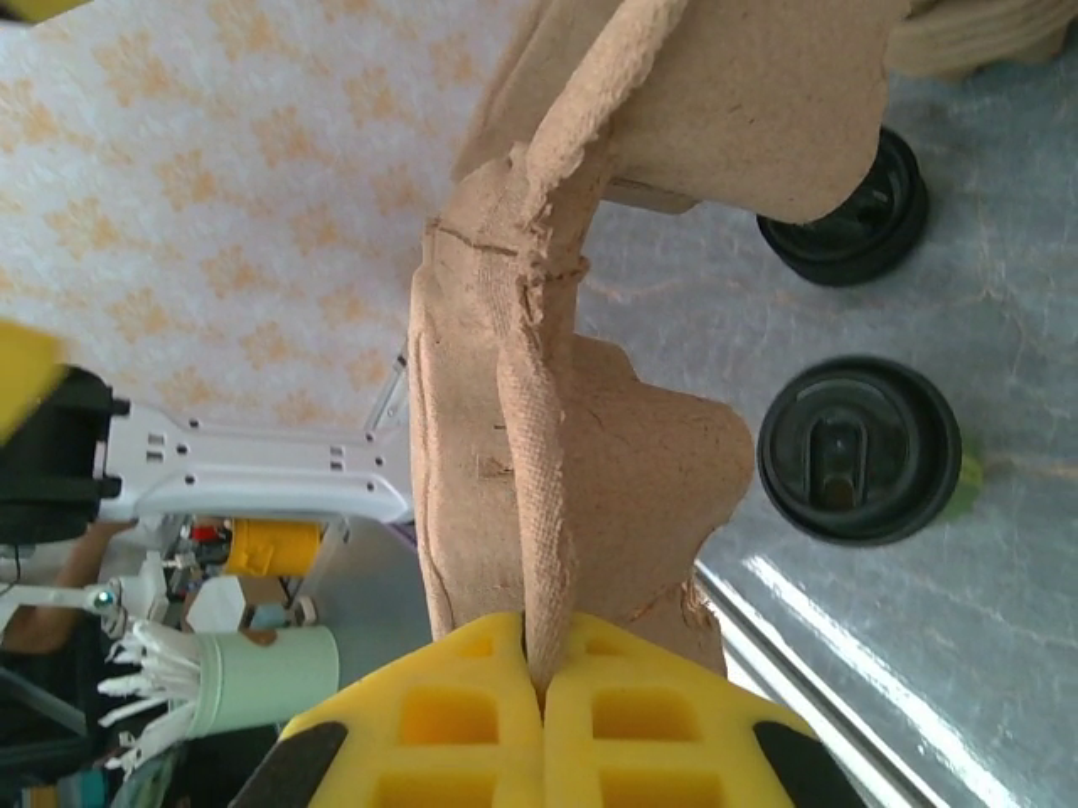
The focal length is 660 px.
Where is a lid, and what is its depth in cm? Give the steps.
Position in the image: (859, 450)
Edges: (859, 357), (859, 542)
Apparent span = 542 - 357 = 185 px
Physical span: about 8.4 cm
Depth = focal length * physical span / apparent span = 660 * 8.4 / 185 = 30.0 cm
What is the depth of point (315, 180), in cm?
65.6
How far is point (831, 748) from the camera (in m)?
0.386
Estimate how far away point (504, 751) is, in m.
0.060
